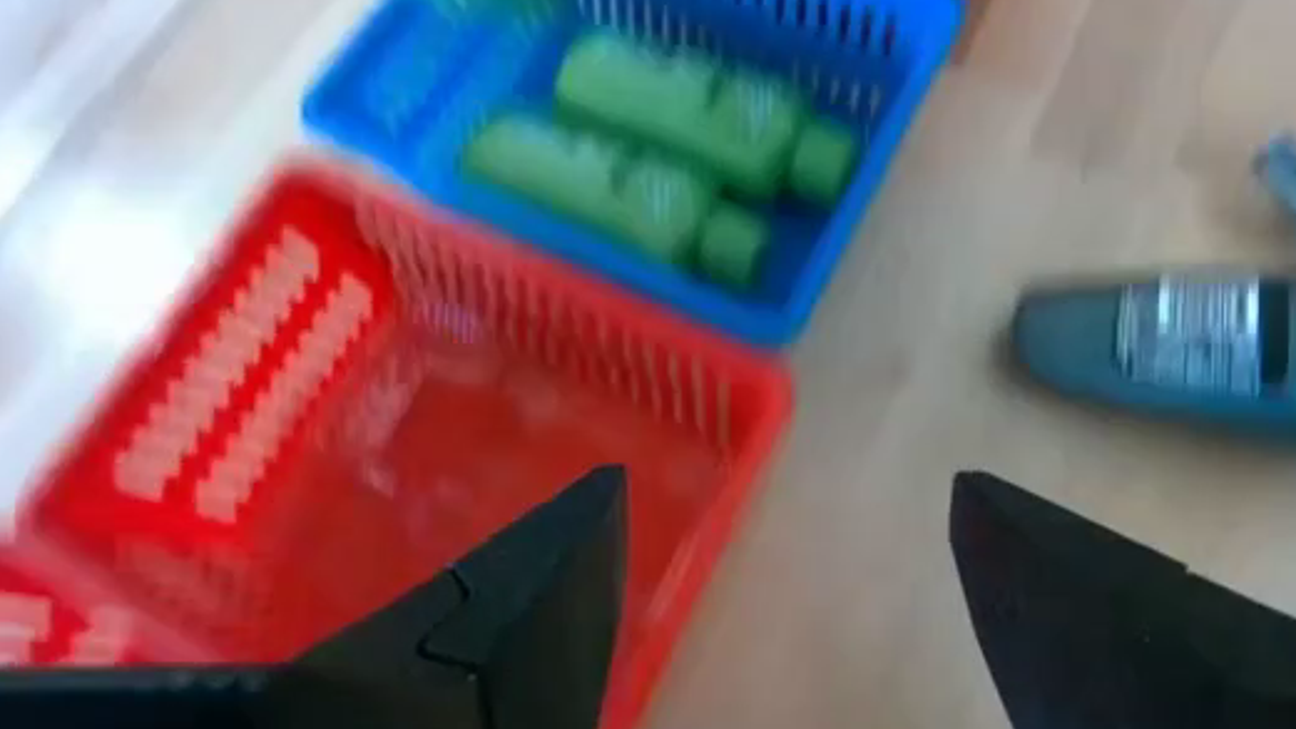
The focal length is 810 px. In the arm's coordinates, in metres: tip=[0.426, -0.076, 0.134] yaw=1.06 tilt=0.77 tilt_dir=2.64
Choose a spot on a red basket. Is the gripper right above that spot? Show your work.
Red basket: at (394, 374)
Spot straight below the gripper: (761, 613)
Error right in the picture ≈ -0.112 m
Error up in the picture ≈ 0.071 m
Picture right, in the arm's axes = (cos(yaw), sin(yaw)) = (cos(1.06), sin(1.06)) = (0.489, 0.872)
Picture up, in the arm's axes = (-sin(yaw), cos(yaw)) = (-0.872, 0.489)
Move = error right · picture right + error up · picture up = -0.112 · (0.489, 0.872) + 0.071 · (-0.872, 0.489) = (-0.117, -0.063) m
Goal = tip + move = (0.426, -0.076) + (-0.117, -0.063) = (0.309, -0.139) m
Distance to move = √((-0.117)² + (-0.063)²) = 0.133 m
Lined up (within 0.02 m)? 0.133 ≥ 0.02, so no
